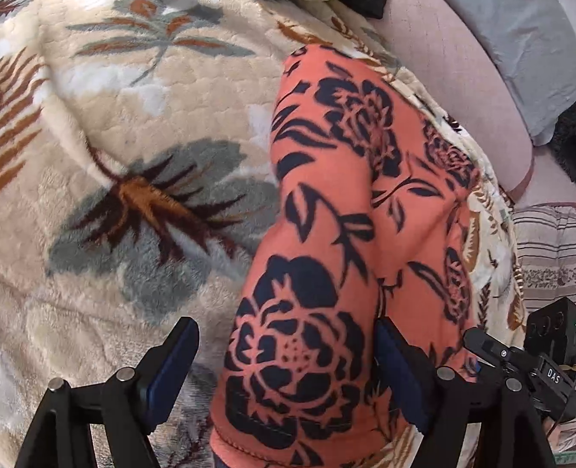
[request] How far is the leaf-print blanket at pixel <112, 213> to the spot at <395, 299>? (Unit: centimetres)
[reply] 16.2 centimetres
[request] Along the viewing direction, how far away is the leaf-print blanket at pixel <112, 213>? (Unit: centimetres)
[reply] 11.6 centimetres
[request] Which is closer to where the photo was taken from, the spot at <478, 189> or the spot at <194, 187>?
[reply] The spot at <194, 187>
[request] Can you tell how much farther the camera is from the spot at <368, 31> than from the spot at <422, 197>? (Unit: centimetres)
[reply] 17.7 centimetres
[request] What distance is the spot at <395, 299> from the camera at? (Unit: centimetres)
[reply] 13.8 centimetres
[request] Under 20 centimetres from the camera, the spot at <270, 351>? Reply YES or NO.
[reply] YES
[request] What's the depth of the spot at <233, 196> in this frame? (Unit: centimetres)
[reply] 16.1 centimetres
